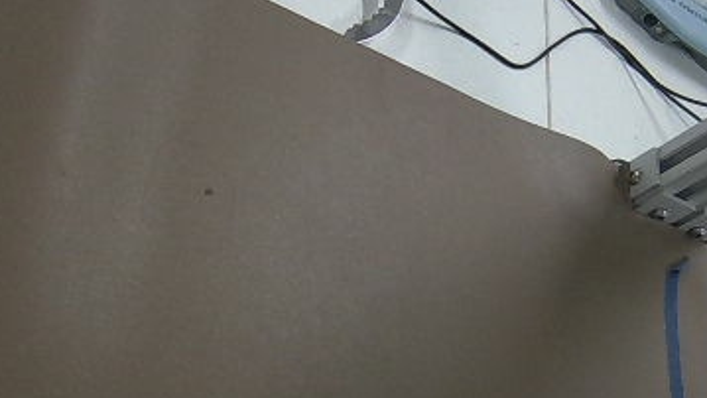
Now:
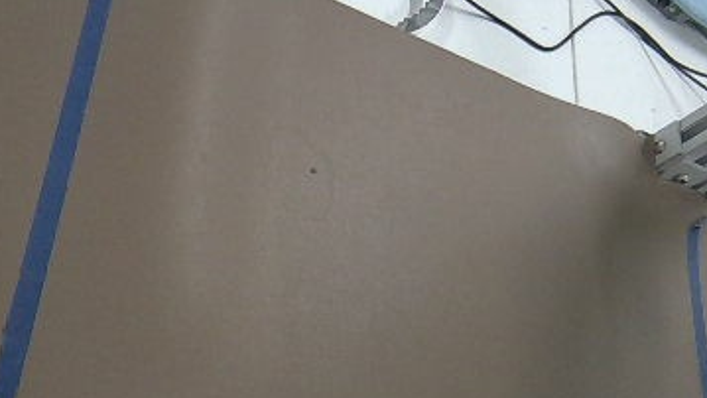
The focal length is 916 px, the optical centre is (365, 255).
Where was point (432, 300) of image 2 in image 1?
[349, 352]
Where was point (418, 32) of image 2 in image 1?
[368, 41]
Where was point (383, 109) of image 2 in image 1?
[303, 121]
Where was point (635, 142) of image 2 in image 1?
[608, 172]
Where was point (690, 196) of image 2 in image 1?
[669, 233]
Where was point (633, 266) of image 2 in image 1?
[599, 315]
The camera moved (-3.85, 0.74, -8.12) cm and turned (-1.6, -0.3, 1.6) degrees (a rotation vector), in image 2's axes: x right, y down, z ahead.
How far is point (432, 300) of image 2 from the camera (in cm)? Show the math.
In image 1: (349, 352)
Lens distortion: small
With the camera's turn undone = (349, 352) rotated by (1.6, 0.3, -1.6) degrees = (356, 327)
Shift in x = 356 - 432 = -76 px
Pixels from centre = 356 - 365 = -9 px
Depth = (focal length * move right - pixels from centre * move ahead) / shift = (916 * (-3.85) - (-9) * (-8.12)) / (-76) = (-3526.6 - 73.08) / (-76) = -3599.68 / (-76) = 47.4 cm
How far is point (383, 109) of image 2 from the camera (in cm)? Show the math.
In image 1: (303, 121)
Lens distortion: small
With the camera's turn undone = (303, 121) rotated by (1.6, 0.3, -1.6) degrees = (303, 97)
Shift in x = 303 - 383 = -80 px
Pixels from centre = 303 - 365 = -62 px
Depth = (focal length * move right - pixels from centre * move ahead) / shift = (916 * (-3.85) - (-62) * (-8.12)) / (-80) = (-3526.6 - 503.44) / (-80) = -4030.04 / (-80) = 50.4 cm
